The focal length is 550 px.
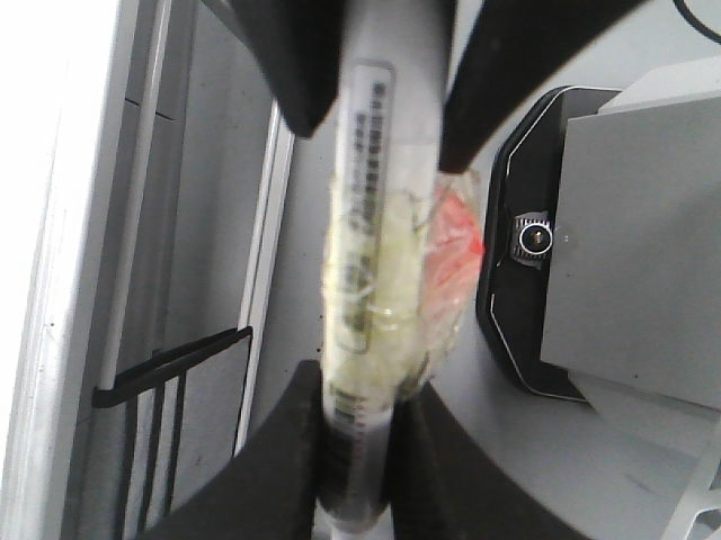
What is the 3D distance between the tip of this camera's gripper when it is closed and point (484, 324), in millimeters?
906

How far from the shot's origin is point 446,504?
69mm

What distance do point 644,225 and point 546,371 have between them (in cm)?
34.9

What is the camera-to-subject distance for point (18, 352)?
0.246 metres

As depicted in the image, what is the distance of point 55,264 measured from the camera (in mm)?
249

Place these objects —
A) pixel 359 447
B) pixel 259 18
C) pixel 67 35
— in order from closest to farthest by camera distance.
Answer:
pixel 259 18, pixel 359 447, pixel 67 35

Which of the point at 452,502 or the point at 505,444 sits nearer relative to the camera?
the point at 452,502

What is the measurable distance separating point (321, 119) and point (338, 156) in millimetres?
12

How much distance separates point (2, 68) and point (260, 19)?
21.5 cm

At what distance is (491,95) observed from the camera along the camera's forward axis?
0.224ft

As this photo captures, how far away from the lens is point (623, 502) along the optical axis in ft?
3.290

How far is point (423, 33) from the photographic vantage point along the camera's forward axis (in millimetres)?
69

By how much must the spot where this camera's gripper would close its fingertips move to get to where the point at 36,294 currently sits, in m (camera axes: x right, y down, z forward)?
(-0.143, -0.012, 0.131)

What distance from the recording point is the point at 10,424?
247mm

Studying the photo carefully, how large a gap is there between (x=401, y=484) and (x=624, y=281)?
2.074 feet

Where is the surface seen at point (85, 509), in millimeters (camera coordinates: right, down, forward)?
(-179, 170, 364)

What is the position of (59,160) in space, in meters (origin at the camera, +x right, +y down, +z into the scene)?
(-0.132, -0.038, 0.246)

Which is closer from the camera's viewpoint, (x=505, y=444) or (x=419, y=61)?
(x=419, y=61)

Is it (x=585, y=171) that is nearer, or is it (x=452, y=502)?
(x=452, y=502)

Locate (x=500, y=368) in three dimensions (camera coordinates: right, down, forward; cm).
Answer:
(25.6, 22.2, 102.3)

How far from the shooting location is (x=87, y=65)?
9.75 inches

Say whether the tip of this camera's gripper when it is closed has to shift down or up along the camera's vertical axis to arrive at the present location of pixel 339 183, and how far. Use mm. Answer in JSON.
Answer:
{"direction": "up", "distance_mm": 42}

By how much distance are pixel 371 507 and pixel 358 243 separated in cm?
4.9

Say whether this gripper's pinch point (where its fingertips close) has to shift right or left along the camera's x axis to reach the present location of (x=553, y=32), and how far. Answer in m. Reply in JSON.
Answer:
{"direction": "right", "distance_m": 0.020}

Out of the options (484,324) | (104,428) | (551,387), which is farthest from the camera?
(484,324)

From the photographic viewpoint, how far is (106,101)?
255 millimetres

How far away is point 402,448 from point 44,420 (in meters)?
0.224
